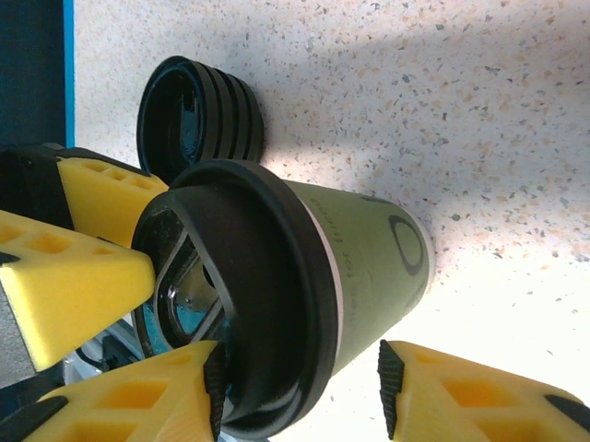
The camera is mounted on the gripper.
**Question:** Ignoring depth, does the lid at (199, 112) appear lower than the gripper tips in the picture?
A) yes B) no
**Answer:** B) no

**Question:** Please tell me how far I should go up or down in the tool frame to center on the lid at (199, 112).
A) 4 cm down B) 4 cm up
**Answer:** B) 4 cm up

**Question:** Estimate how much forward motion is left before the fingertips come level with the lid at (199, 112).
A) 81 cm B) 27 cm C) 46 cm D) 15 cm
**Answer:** D) 15 cm

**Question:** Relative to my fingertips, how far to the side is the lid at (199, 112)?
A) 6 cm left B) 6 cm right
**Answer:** A) 6 cm left

